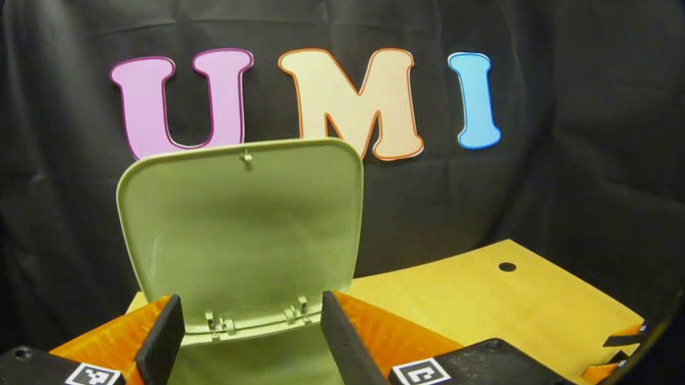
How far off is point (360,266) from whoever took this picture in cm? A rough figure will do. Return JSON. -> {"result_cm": 80}
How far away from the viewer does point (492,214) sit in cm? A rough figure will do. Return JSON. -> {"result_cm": 91}
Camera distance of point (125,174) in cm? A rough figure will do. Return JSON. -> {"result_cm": 14}
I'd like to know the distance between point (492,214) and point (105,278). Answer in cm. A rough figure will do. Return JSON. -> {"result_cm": 111}
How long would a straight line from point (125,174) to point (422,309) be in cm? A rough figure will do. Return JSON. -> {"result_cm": 68}
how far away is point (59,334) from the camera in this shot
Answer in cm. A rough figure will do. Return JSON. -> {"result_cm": 57}
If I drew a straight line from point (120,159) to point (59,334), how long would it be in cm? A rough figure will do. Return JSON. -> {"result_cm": 72}
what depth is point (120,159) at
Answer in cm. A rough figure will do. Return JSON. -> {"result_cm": 53}
